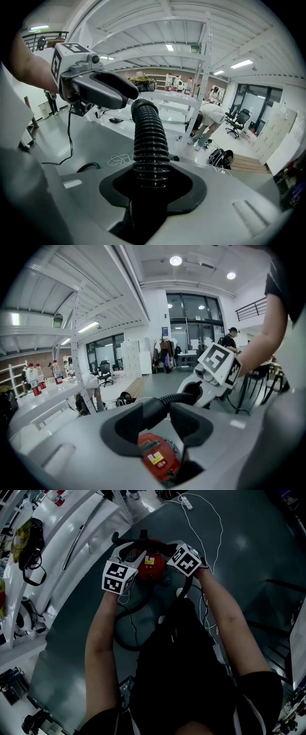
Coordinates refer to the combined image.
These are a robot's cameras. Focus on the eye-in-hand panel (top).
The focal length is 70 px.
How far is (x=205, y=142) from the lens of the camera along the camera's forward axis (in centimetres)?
139.7

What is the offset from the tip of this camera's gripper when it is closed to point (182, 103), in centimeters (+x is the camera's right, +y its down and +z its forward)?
(28.4, -26.0, 53.8)

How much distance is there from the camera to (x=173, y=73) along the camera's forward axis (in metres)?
4.59

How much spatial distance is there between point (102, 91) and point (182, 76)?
19.706ft

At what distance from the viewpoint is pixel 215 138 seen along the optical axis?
177.8 cm

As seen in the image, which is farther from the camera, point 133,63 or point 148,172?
point 133,63

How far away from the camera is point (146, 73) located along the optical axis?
5213mm

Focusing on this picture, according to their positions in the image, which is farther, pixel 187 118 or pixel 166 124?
pixel 187 118

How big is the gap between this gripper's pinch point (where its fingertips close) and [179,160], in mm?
484

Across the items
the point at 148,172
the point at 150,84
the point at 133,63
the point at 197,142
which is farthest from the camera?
the point at 197,142

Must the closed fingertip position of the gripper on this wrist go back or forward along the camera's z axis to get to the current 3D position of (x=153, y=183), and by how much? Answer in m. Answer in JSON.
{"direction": "back", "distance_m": 0.050}

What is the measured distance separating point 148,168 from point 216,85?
6.41 meters

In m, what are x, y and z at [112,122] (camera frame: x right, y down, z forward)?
(-1.055, -0.068, 1.734)

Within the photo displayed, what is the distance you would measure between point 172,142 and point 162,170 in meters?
1.34

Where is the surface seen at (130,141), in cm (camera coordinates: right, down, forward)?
(-36.6, 26.4, 111.0)

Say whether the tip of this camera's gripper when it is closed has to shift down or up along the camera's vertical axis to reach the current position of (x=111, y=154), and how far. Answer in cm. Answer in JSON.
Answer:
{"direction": "down", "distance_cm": 34.8}

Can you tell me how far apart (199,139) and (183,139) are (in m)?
0.96

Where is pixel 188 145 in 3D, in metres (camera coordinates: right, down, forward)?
(0.819, 0.471, 1.545)

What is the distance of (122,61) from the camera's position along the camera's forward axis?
2.427 ft

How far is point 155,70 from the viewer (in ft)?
16.11

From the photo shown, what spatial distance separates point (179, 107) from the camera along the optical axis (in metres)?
1.33

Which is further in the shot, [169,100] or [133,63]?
[133,63]

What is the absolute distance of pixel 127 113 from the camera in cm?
118.2

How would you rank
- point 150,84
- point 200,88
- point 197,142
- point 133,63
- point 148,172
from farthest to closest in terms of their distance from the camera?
1. point 197,142
2. point 133,63
3. point 150,84
4. point 200,88
5. point 148,172

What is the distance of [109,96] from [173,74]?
239.05 inches

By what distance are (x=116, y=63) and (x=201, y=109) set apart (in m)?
1.60

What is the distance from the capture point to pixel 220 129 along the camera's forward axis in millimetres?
2270
